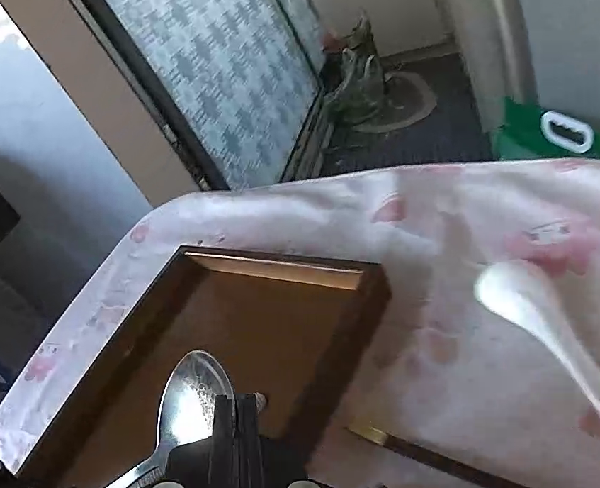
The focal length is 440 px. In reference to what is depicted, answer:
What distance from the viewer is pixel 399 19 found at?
1778mm

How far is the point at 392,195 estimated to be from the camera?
325 millimetres

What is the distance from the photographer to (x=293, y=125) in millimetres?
1444

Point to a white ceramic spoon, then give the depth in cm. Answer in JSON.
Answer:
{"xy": [555, 340], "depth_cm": 19.1}

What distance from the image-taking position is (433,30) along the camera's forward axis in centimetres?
177.8

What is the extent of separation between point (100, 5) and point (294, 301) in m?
0.773

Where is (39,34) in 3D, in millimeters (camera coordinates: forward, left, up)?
(542, 392, 349)

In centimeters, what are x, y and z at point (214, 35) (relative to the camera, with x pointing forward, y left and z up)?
(107.9, 21.1, 57.4)

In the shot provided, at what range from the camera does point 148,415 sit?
0.847 feet

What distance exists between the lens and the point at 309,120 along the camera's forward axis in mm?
1553

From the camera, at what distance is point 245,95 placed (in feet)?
3.866

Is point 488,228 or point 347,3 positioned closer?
point 488,228

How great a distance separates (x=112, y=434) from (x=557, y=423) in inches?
10.72

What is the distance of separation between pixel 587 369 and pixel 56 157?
2.697 feet

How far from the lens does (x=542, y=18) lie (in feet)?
1.821

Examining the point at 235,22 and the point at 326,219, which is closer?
the point at 326,219

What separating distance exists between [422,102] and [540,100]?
980mm

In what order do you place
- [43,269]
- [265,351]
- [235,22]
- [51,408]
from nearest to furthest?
[265,351] → [51,408] → [43,269] → [235,22]
